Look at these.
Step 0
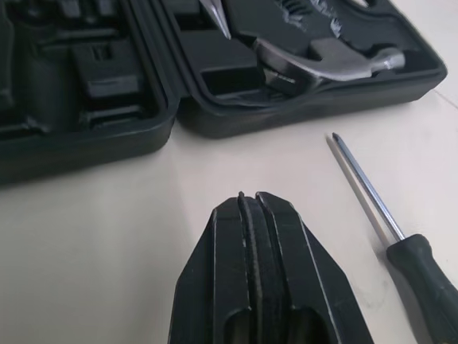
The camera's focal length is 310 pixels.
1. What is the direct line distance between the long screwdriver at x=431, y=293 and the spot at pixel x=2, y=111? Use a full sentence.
The direct distance between the long screwdriver at x=431, y=293 and the spot at pixel x=2, y=111 works out to 8.1 inches.
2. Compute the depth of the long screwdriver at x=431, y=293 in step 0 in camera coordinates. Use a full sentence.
Seen from the camera, the long screwdriver at x=431, y=293 in step 0 lies at a depth of 5.6 inches.
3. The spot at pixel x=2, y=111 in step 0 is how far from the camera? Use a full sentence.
The camera is separated from the spot at pixel x=2, y=111 in step 0 by 5.2 inches.
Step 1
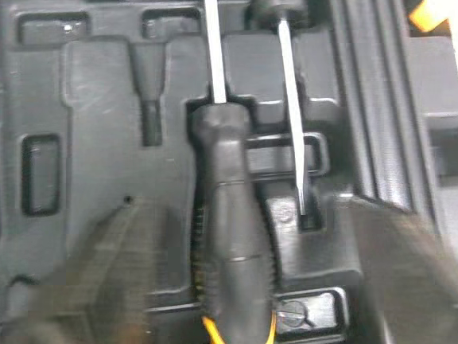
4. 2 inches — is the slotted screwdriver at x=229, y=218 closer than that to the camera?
no
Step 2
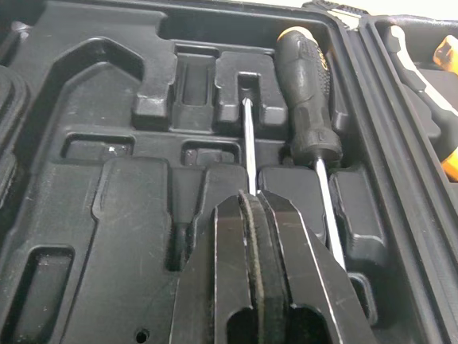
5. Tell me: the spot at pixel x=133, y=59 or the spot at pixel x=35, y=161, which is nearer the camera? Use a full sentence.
Between the spot at pixel x=133, y=59 and the spot at pixel x=35, y=161, the one that comes first in depth is the spot at pixel x=35, y=161.
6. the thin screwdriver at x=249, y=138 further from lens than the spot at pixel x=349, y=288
yes
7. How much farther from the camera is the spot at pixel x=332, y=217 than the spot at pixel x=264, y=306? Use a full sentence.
Seen from the camera, the spot at pixel x=332, y=217 lies further off than the spot at pixel x=264, y=306 by about 1.9 inches.
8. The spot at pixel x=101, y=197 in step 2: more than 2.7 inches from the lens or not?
yes
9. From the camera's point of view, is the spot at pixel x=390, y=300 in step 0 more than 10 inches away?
no
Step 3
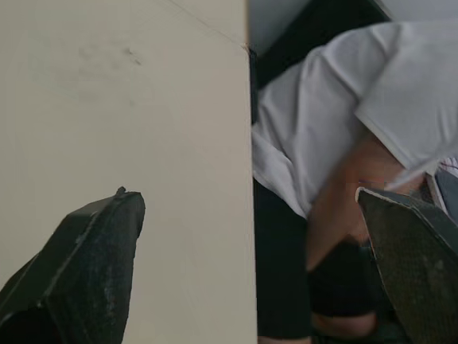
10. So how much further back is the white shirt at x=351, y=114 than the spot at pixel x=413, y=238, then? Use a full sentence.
Subtracting the depth of the spot at pixel x=413, y=238 from that of the white shirt at x=351, y=114 gives 17.9 inches.
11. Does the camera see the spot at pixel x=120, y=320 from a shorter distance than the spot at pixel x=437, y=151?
yes
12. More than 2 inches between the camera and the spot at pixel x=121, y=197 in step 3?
yes
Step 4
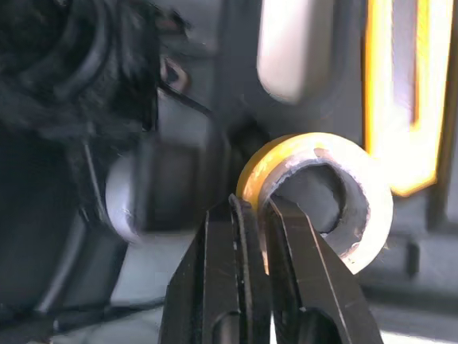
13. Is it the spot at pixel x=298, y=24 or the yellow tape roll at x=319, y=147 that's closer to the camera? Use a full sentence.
Of the spot at pixel x=298, y=24 and the yellow tape roll at x=319, y=147, the shallower in depth is the yellow tape roll at x=319, y=147.
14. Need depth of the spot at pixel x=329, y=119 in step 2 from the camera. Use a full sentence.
In camera coordinates, the spot at pixel x=329, y=119 in step 2 has a depth of 5.1 inches.
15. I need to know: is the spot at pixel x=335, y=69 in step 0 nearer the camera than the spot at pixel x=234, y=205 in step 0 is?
no
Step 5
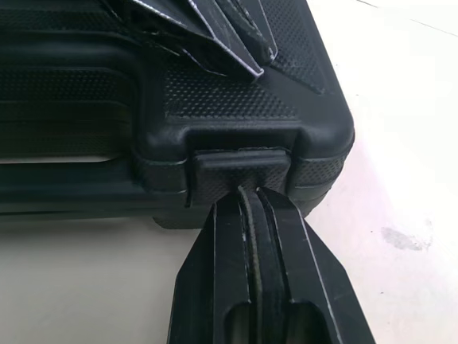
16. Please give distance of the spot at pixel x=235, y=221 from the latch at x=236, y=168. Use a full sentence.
The segment joining the spot at pixel x=235, y=221 and the latch at x=236, y=168 has a length of 0.7 inches.
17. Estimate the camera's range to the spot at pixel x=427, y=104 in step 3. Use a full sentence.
The estimated depth of the spot at pixel x=427, y=104 in step 3 from the camera is 17.6 inches.
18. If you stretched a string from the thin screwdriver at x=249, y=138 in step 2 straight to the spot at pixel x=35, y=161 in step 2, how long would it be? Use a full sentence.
Measured in 3D, the distance from the thin screwdriver at x=249, y=138 in step 2 to the spot at pixel x=35, y=161 in step 2 is 3.2 inches.
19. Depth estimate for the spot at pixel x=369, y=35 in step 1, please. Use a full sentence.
The distance from the camera to the spot at pixel x=369, y=35 in step 1 is 4.6 inches.
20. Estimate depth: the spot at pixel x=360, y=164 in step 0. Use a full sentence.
In camera coordinates, the spot at pixel x=360, y=164 in step 0 has a depth of 7.4 inches.
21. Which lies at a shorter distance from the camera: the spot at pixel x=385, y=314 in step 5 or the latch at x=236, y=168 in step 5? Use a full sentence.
Weighing the spot at pixel x=385, y=314 in step 5 against the latch at x=236, y=168 in step 5 for camera distance, the nearer is the latch at x=236, y=168 in step 5.
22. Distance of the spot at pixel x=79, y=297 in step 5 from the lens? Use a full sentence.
The estimated depth of the spot at pixel x=79, y=297 in step 5 from the camera is 4.3 inches.
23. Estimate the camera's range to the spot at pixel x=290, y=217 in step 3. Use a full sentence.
Seen from the camera, the spot at pixel x=290, y=217 in step 3 lies at a depth of 21.0 inches.
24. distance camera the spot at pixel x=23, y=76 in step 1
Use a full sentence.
The distance from the camera to the spot at pixel x=23, y=76 in step 1 comes out to 4.7 inches.
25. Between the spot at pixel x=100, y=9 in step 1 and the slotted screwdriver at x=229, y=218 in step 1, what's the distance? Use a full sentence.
Between the spot at pixel x=100, y=9 in step 1 and the slotted screwdriver at x=229, y=218 in step 1, the distance is 3.9 inches.
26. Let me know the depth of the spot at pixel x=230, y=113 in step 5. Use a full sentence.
In camera coordinates, the spot at pixel x=230, y=113 in step 5 has a depth of 3.3 inches.
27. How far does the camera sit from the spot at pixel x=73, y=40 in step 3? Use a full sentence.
The picture puts the spot at pixel x=73, y=40 in step 3 at a depth of 9.5 inches.
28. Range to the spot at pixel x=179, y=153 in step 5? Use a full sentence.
The spot at pixel x=179, y=153 in step 5 is at a depth of 3.2 inches.
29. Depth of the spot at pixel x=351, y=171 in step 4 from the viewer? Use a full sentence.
Relative to the camera, the spot at pixel x=351, y=171 in step 4 sits at a depth of 3.7 inches.
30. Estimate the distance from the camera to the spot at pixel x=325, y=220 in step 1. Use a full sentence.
The distance between the lens and the spot at pixel x=325, y=220 in step 1 is 4.4 inches.
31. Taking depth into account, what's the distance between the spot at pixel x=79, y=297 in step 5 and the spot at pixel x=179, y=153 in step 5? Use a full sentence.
The distance of the spot at pixel x=79, y=297 in step 5 from the spot at pixel x=179, y=153 in step 5 is about 2.7 inches.
